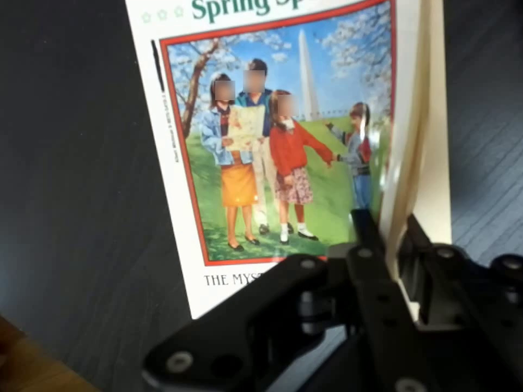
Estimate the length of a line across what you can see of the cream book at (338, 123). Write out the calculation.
True span ≈ 13.9 cm
Opposite edges: (159, 159), (444, 102)
Span in the image = √((444 - 159)² + (159 - 102)²) = 291 px
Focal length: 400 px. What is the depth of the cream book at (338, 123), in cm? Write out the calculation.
Distance from the camera = focal length · true span / span in the image = 400 · 13.9 / 291 = 19.1 cm
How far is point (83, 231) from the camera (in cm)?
22.0
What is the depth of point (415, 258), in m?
0.13
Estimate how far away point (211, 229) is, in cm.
20.8
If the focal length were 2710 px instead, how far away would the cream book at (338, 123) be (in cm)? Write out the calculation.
Distance from the camera = focal length · true span / span in the image = 2710 · 13.9 / 291 = 129.4 cm
